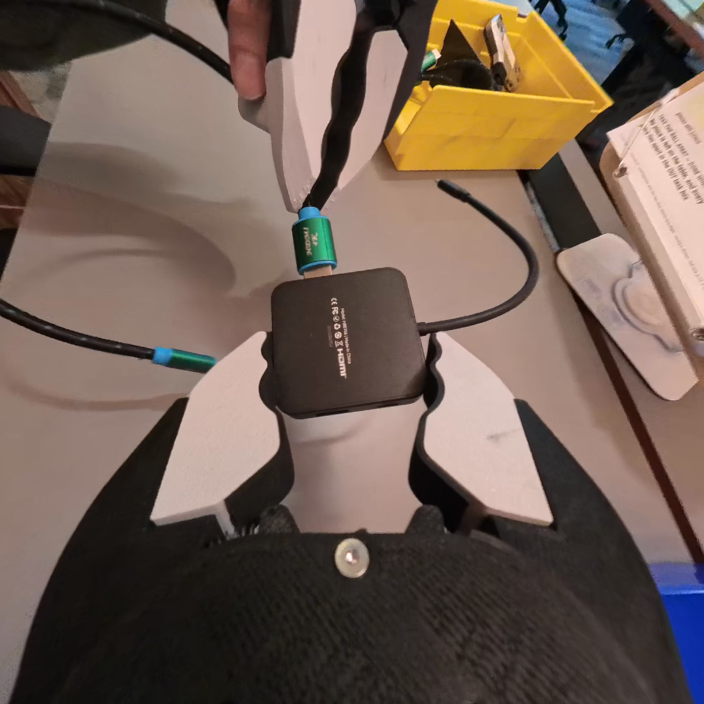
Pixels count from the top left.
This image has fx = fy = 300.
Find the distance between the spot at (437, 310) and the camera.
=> About 322 millimeters
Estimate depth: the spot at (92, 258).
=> About 252 millimeters
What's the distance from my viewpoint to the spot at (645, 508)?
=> About 293 millimeters
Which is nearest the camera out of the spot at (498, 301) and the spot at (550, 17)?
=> The spot at (498, 301)
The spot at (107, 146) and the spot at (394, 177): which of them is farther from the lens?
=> The spot at (394, 177)
